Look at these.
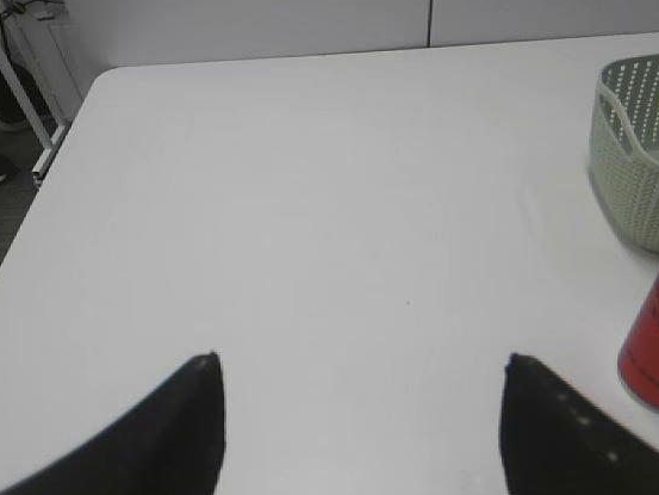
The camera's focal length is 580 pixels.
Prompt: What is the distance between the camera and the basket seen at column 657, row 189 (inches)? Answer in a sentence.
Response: Looking through the camera, the basket seen at column 657, row 189 is about 15.5 in away.

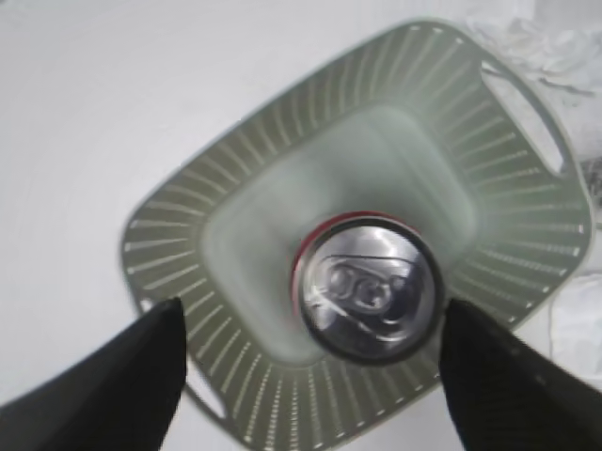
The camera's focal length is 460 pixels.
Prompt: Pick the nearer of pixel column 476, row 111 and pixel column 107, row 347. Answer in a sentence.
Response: Of pixel column 107, row 347 and pixel column 476, row 111, the one nearer the lens is pixel column 107, row 347.

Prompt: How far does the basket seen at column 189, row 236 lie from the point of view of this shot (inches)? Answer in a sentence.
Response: The camera sees the basket seen at column 189, row 236 at a depth of 11.4 in.

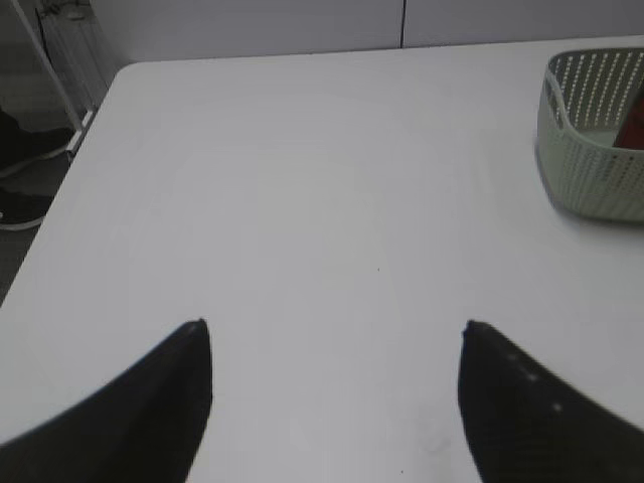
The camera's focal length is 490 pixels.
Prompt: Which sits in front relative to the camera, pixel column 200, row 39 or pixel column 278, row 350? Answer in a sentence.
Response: Weighing pixel column 200, row 39 against pixel column 278, row 350 for camera distance, the nearer is pixel column 278, row 350.

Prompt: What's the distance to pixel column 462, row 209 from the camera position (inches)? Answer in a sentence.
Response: The camera sees pixel column 462, row 209 at a depth of 18.9 in.

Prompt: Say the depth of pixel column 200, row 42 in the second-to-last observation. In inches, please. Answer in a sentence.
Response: Pixel column 200, row 42 in the second-to-last observation is at a depth of 11.9 in.

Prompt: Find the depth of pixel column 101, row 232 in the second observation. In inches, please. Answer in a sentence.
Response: From where the picture was taken, pixel column 101, row 232 in the second observation is about 11.7 in away.

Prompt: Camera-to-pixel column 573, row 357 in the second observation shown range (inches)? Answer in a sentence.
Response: The picture puts pixel column 573, row 357 in the second observation shown at a depth of 12.0 in.

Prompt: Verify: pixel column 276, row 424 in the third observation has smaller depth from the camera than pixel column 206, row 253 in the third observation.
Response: yes

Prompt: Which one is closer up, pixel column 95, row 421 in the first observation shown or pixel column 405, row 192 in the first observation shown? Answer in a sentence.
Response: Comparing pixel column 95, row 421 in the first observation shown and pixel column 405, row 192 in the first observation shown, the smaller distance from the camera belongs to pixel column 95, row 421 in the first observation shown.

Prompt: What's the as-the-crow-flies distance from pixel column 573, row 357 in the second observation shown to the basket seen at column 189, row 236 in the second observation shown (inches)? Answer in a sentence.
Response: Going straight from pixel column 573, row 357 in the second observation shown to the basket seen at column 189, row 236 in the second observation shown covers 10.3 in.

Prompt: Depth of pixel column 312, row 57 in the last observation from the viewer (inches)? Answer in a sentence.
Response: The camera sees pixel column 312, row 57 in the last observation at a depth of 26.2 in.

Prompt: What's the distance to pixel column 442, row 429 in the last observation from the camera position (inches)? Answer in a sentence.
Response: The z-distance from the camera to pixel column 442, row 429 in the last observation is 13.5 in.

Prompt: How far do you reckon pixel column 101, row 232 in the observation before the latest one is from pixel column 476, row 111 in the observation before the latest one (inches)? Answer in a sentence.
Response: Pixel column 101, row 232 in the observation before the latest one and pixel column 476, row 111 in the observation before the latest one sit about 9.5 in from each other.

